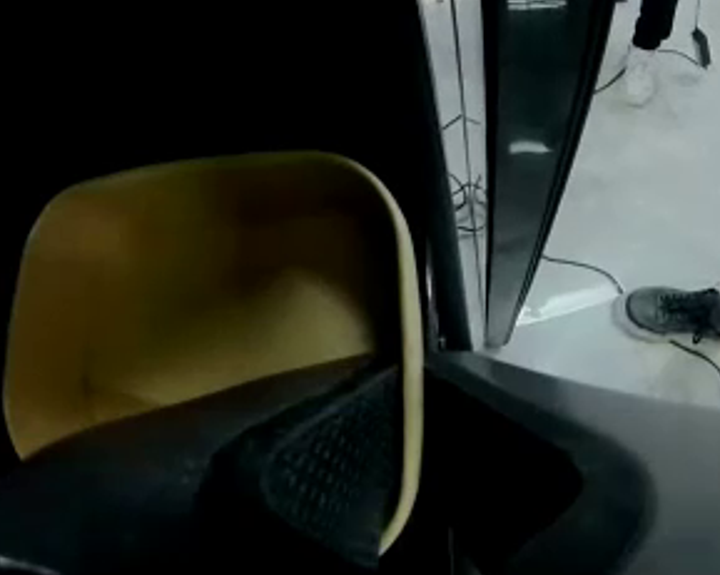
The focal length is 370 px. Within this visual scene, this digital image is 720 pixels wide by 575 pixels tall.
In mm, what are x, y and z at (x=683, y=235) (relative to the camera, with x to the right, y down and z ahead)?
(758, -73, 705)

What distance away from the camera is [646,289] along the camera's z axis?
2.285 feet

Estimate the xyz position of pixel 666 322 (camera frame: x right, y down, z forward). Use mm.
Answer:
(617, 112, 652)

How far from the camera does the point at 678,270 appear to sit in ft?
2.286

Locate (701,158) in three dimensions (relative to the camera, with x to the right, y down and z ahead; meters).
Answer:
(0.901, -0.279, 0.718)

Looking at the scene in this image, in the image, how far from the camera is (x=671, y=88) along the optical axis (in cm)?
78.6

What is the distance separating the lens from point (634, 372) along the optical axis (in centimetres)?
69.2

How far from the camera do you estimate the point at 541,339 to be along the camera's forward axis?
0.777 meters

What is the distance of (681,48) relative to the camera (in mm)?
798

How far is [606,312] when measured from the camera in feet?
2.430

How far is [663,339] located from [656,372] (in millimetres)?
71

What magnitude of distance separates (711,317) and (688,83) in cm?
76.2

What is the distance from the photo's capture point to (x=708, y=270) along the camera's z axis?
66.8 centimetres

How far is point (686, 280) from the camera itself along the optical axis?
26.97 inches
